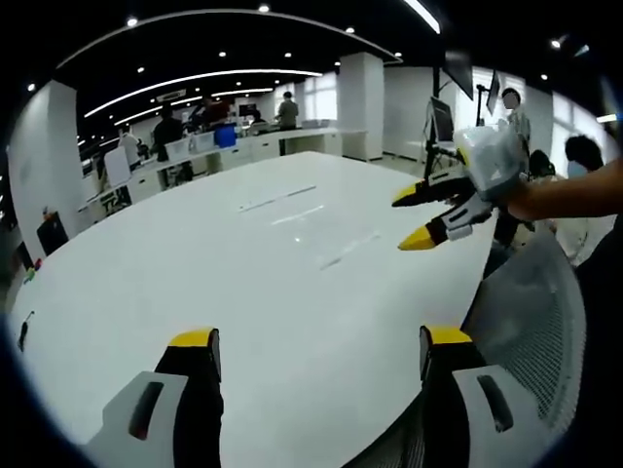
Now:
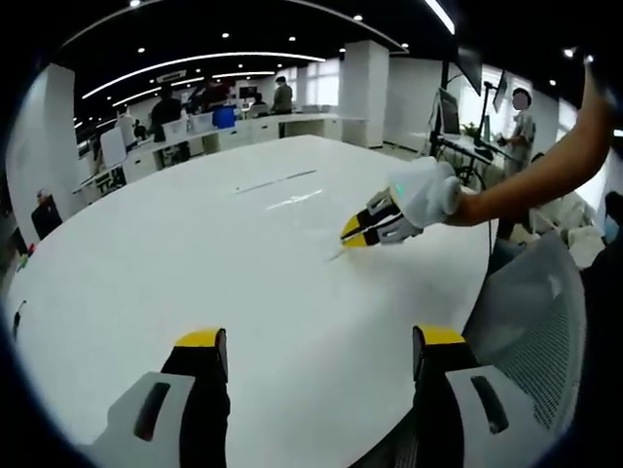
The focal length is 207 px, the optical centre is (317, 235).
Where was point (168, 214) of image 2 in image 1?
[176, 233]
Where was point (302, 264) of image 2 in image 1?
[305, 276]
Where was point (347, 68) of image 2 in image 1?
[343, 81]
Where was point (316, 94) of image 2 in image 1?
[315, 108]
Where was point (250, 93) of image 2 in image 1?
[250, 110]
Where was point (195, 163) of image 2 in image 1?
[198, 182]
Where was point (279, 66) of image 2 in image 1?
[277, 83]
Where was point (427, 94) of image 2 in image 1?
[421, 102]
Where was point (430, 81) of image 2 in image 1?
[424, 89]
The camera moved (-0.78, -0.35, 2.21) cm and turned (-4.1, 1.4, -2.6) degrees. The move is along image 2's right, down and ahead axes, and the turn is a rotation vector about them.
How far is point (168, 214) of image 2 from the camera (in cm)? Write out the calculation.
Match in image 1: (176, 233)
Lens distortion: too large to triangulate
Estimated depth ~ 44.5 cm
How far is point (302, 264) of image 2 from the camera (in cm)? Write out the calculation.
Match in image 1: (305, 276)
Lens distortion: small
Corrected for the turn = (305, 276) rotated by (4.1, -1.4, 2.6) degrees = (299, 260)
Parallax in y = 260 - 264 = -4 px, too small to triangulate
Estimated depth ~ 32.4 cm
